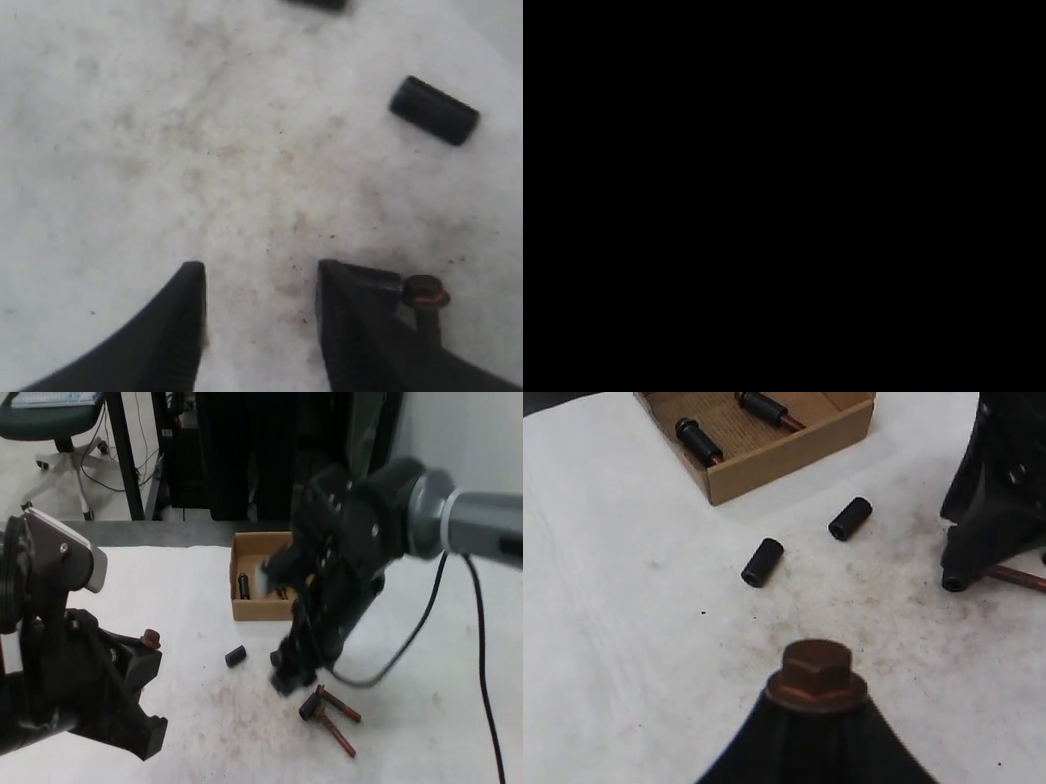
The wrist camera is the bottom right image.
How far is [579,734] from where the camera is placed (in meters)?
0.34

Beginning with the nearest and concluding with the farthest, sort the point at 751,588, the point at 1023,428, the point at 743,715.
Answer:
1. the point at 1023,428
2. the point at 743,715
3. the point at 751,588

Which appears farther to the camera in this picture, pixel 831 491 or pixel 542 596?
pixel 831 491

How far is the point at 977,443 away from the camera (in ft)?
0.94

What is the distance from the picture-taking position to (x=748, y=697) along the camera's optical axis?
0.35 m

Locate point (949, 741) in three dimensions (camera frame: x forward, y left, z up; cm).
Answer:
(33.9, -10.2, -9.4)

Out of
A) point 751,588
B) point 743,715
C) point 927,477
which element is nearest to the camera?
point 743,715

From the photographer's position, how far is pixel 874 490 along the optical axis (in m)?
0.44

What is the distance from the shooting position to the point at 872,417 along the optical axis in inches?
19.08

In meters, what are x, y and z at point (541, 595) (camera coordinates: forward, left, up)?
(0.388, 0.168, -0.005)

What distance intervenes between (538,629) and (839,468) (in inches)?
10.16

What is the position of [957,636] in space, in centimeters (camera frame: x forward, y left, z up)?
(37.5, -11.9, -3.4)

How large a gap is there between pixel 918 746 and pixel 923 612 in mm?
94

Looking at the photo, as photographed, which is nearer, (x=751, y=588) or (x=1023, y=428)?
(x=1023, y=428)

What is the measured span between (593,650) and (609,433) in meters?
0.20

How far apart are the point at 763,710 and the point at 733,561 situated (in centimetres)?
30.6

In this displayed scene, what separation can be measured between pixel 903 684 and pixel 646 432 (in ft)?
0.98

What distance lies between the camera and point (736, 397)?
1.585 feet

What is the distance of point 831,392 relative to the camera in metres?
0.49

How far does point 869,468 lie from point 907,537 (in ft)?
0.25

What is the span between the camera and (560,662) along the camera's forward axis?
363mm

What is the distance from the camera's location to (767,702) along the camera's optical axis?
0.11 metres

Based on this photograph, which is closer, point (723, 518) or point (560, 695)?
point (560, 695)
